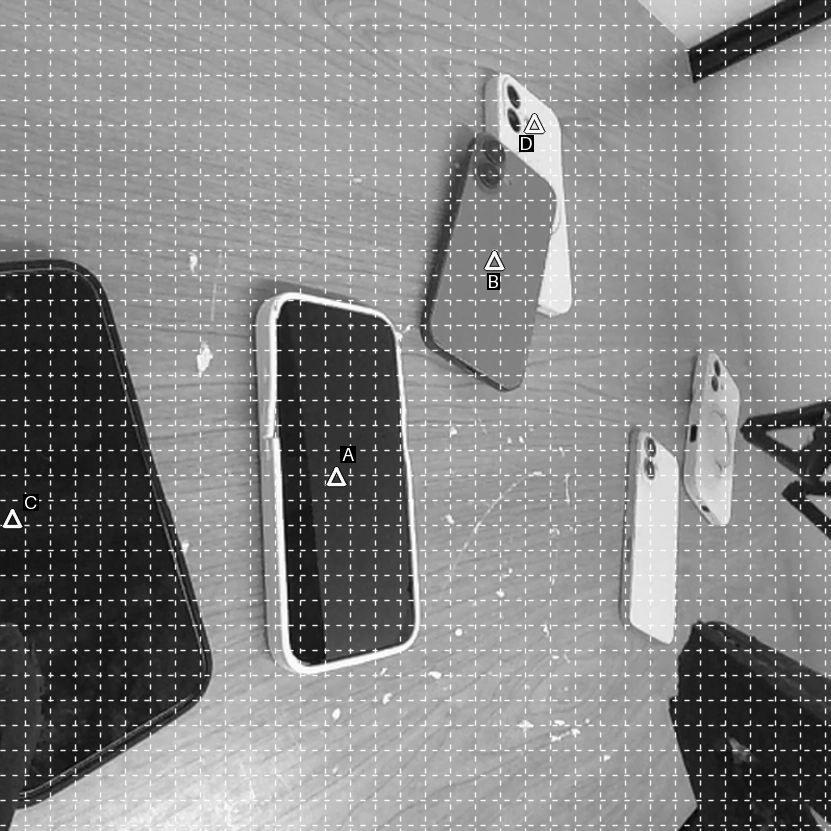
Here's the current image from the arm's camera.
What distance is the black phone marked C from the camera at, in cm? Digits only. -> 19.2
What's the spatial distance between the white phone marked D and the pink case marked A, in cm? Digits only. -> 30.6
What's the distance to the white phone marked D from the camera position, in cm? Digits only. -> 44.8
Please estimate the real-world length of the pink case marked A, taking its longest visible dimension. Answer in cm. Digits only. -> 15.1
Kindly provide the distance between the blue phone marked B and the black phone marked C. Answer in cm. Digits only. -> 28.4
